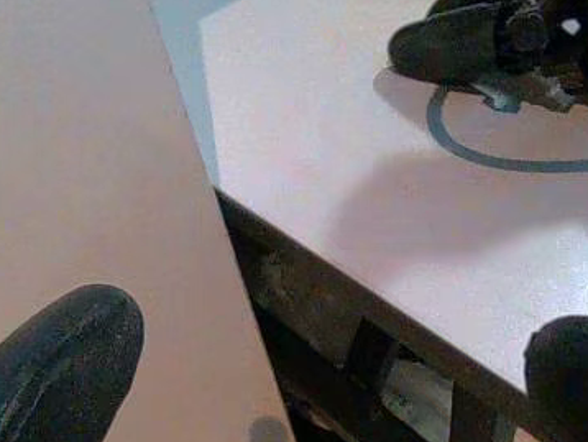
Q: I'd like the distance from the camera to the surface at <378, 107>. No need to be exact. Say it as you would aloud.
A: Two hundred seventy-two millimetres.
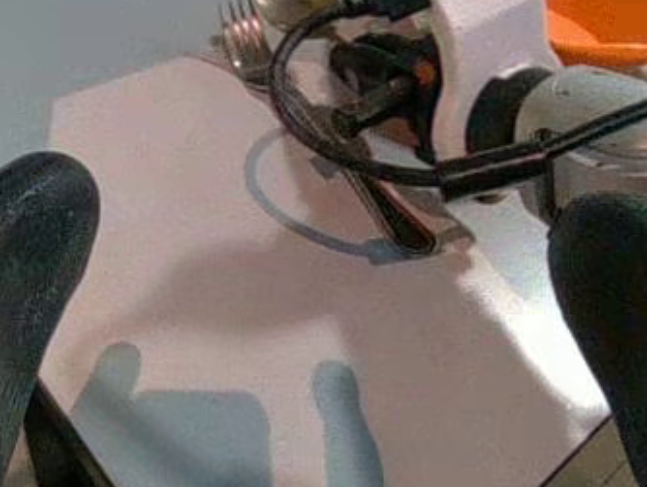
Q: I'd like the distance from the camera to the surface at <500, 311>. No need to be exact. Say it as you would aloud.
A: Three hundred twenty-seven millimetres.
